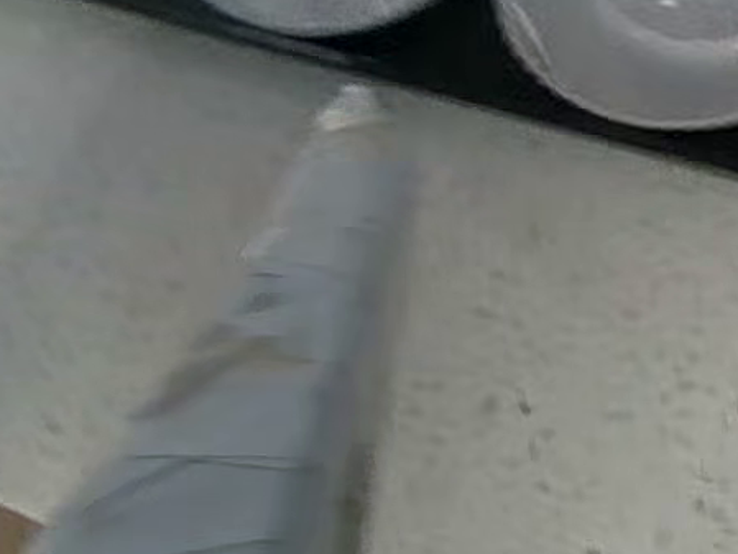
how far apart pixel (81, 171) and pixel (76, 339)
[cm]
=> around 4.2 centimetres
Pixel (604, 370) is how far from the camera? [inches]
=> around 8.9 inches
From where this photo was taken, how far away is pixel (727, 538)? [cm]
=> around 21.1 centimetres
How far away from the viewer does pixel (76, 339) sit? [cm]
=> around 27.6 centimetres
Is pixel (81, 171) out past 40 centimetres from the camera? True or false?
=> false
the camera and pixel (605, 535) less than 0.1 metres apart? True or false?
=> false
